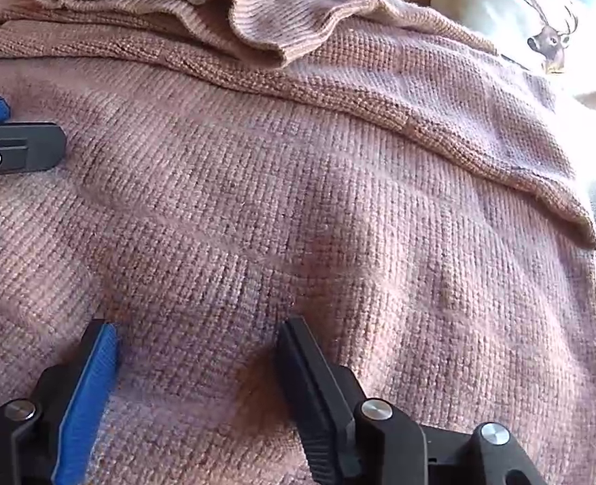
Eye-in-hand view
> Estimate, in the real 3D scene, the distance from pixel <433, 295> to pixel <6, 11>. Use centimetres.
Straight-line distance, pixel <433, 295> to pixel <6, 11>: 26.3 cm.
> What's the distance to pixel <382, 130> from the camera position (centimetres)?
Relative to the camera, pixel <382, 130> sits at a depth of 19.8 cm.
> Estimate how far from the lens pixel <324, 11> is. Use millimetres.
Pixel <324, 11> has a depth from the camera of 204 mm.
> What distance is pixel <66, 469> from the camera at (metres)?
Along the camera's viewing axis, pixel <66, 469> is 0.061 m out.
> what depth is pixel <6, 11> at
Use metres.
Pixel <6, 11> is at a depth of 0.173 m.
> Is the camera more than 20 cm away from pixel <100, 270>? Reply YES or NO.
NO
